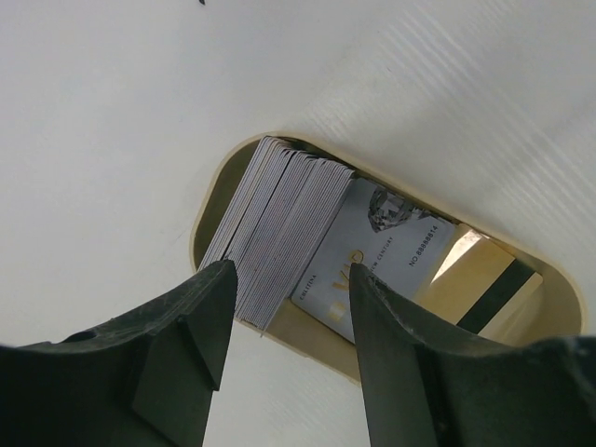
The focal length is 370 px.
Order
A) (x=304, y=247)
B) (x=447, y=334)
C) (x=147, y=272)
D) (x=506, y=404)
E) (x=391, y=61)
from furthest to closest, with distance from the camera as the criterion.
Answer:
1. (x=147, y=272)
2. (x=391, y=61)
3. (x=304, y=247)
4. (x=447, y=334)
5. (x=506, y=404)

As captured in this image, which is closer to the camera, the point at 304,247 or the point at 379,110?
the point at 304,247

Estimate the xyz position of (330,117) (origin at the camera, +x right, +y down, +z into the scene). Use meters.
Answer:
(0.016, -0.061, 0.204)

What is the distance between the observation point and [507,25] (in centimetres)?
18.0

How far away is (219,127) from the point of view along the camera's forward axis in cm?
21.7

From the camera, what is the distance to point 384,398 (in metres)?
0.08

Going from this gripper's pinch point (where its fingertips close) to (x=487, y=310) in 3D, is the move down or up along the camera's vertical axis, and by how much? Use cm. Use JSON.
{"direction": "down", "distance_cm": 2.9}

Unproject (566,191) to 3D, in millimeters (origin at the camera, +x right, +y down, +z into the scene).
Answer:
(140, -19, 190)

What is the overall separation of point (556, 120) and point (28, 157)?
32.3cm

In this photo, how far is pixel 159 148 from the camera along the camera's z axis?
0.23 metres

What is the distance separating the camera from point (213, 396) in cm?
25.7

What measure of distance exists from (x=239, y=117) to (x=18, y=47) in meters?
0.15

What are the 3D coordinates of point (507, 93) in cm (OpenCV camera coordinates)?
(10.6, -6.9, 18.6)

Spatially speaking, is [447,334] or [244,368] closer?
[447,334]

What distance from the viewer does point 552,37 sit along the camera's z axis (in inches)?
6.99

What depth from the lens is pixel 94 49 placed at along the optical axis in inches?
8.70

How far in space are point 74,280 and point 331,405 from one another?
201mm

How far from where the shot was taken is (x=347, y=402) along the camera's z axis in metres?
0.24

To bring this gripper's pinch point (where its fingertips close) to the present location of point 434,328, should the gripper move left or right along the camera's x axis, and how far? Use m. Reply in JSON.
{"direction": "right", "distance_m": 0.034}

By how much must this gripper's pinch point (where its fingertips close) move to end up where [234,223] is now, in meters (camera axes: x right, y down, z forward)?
(-0.026, -0.018, 0.015)

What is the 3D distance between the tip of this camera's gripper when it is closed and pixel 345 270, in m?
0.06

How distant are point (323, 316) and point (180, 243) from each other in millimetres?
104

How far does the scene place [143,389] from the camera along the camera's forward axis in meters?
0.07

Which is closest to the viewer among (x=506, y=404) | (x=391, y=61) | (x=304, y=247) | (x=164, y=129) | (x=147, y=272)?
(x=506, y=404)

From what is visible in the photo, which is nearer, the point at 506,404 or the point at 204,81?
the point at 506,404

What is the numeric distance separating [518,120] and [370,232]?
9.6 cm
